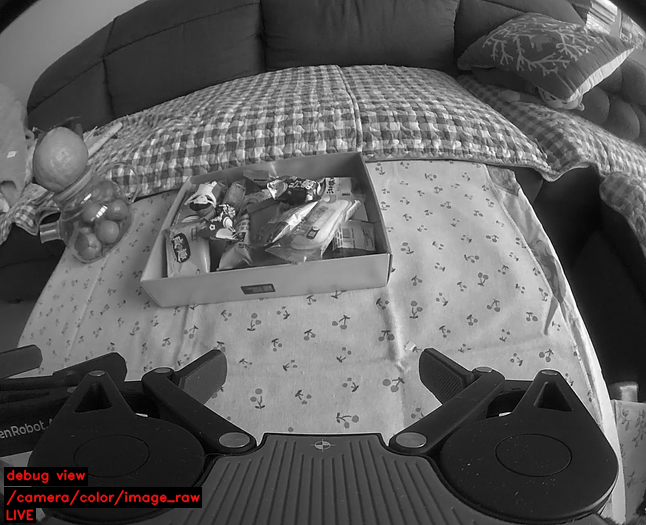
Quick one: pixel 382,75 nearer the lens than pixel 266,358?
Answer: no
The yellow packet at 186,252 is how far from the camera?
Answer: Looking through the camera, the yellow packet at 186,252 is about 29.3 cm away.
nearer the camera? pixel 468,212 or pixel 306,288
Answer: In the comparison between pixel 468,212 and pixel 306,288, the closer to the camera is pixel 306,288.
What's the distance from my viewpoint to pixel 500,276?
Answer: Pixel 500,276 is at a depth of 27.4 cm.
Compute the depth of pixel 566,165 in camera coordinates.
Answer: The distance from the camera to pixel 566,165 is 35.4 cm.
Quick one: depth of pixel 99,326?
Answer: Seen from the camera, pixel 99,326 lies at a depth of 29.4 cm.
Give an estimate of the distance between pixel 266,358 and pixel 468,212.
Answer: Pixel 266,358 and pixel 468,212 are 28.8 cm apart.
